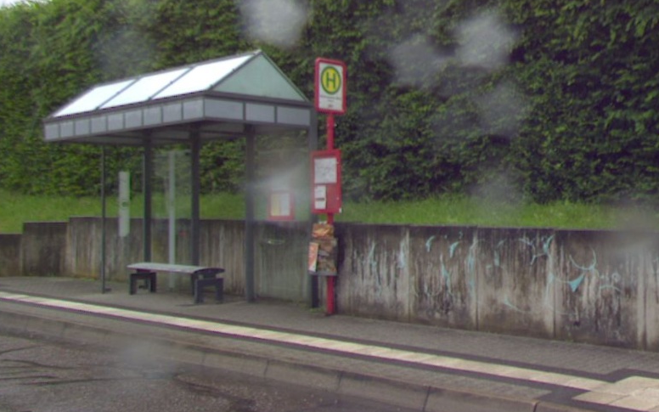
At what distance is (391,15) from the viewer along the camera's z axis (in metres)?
12.4

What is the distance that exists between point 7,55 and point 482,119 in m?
13.4

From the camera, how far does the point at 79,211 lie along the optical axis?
59.9 feet

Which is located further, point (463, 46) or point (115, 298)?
point (115, 298)

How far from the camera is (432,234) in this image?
9230mm

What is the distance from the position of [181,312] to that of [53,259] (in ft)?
21.1

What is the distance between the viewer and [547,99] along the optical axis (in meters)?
10.4

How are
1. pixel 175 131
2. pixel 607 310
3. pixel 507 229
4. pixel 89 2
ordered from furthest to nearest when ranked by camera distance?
pixel 89 2, pixel 175 131, pixel 507 229, pixel 607 310

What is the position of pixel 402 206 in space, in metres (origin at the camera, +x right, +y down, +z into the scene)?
(1.10, 0.00, 12.68)

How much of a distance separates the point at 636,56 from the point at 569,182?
1861 millimetres

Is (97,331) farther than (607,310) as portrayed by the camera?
Yes

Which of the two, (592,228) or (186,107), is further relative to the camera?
(186,107)

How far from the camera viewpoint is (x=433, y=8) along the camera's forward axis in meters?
11.8

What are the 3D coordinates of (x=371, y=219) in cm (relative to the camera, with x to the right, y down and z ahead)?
(60, 18, 1157)

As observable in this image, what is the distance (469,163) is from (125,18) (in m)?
8.82

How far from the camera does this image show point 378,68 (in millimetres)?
13201

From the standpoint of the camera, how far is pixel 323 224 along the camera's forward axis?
11382 mm

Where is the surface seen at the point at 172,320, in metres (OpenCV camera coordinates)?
(-1.82, 1.34, 10.82)

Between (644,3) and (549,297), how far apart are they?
352 cm

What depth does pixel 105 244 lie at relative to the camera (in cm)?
1591

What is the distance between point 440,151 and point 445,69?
1140mm

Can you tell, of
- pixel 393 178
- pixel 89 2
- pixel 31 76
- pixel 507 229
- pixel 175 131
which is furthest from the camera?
pixel 31 76

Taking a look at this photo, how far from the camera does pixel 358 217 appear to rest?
39.8 feet
